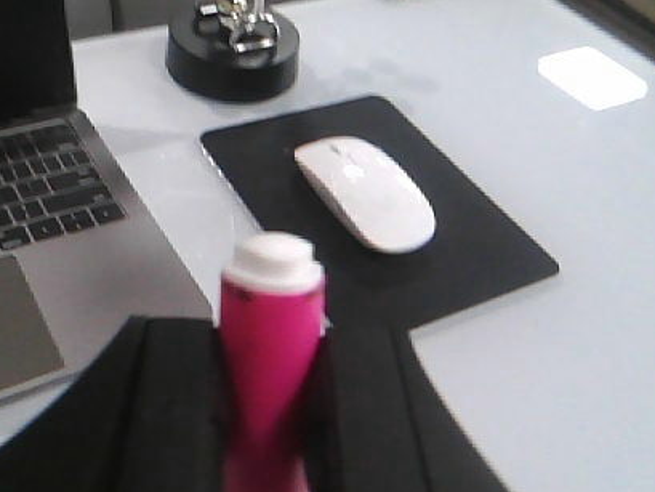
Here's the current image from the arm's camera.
the surface at x=189, y=441/the surface at x=5, y=141 closer to camera = the surface at x=189, y=441
depth at the surface at x=252, y=7 = 23 inches
the surface at x=598, y=39 compared to the surface at x=237, y=284, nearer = the surface at x=237, y=284
distance from camera to the surface at x=596, y=55 = 29 inches
the surface at x=5, y=141 ↔ the surface at x=598, y=39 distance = 22 inches
estimated 3D distance, the surface at x=596, y=55 to the surface at x=252, y=7 = 13 inches
the surface at x=157, y=165 observed depth = 21 inches
